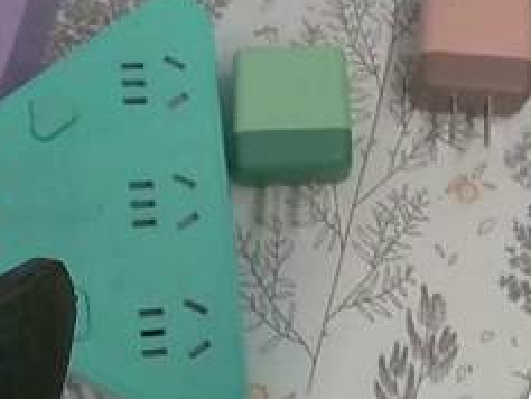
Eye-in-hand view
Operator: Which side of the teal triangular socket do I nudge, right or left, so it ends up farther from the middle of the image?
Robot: right
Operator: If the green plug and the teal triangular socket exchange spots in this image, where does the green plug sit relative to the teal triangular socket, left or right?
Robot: left
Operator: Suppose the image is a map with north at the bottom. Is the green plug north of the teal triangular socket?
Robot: no
